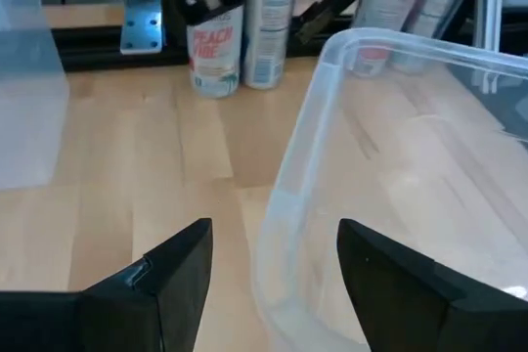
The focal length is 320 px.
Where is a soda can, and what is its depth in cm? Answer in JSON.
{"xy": [215, 37], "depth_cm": 31.2}
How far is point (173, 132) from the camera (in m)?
0.336
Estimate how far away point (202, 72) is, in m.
0.346
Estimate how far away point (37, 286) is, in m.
0.233
